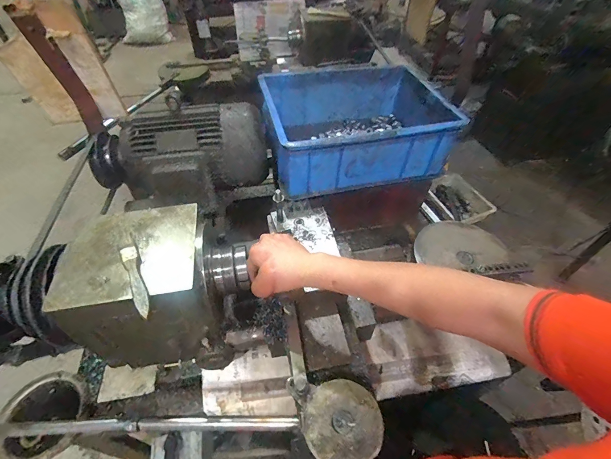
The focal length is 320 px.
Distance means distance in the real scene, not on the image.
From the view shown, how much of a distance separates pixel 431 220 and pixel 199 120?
657 millimetres

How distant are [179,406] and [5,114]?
1.474 meters

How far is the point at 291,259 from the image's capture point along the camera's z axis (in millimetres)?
424

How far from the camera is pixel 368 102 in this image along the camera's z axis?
89.4 cm

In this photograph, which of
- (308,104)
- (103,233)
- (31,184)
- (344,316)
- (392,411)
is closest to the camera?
(103,233)

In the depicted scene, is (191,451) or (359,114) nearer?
(191,451)

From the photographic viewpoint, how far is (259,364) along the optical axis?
0.598 m

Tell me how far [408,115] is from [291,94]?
332 millimetres

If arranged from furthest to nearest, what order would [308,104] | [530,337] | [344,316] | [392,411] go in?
1. [308,104]
2. [392,411]
3. [344,316]
4. [530,337]

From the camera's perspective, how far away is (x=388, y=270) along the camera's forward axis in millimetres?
396

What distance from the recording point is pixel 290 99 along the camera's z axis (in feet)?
2.671

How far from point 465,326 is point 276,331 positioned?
0.924ft

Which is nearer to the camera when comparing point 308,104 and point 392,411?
point 392,411

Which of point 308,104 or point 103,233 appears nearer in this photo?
point 103,233

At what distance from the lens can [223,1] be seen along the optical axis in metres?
2.278

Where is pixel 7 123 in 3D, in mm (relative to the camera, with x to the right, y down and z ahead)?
(-1245, -444, 1319)

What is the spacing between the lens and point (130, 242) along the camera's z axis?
0.430 m

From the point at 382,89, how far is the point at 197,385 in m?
0.830

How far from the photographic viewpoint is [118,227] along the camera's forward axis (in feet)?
1.472

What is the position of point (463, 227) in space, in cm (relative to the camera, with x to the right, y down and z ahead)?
(33.4, -0.5, 66.8)

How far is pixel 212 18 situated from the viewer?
2422 mm

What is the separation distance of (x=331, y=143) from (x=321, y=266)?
0.288 metres

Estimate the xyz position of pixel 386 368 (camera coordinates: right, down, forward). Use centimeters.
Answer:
(15.6, 26.6, 60.6)
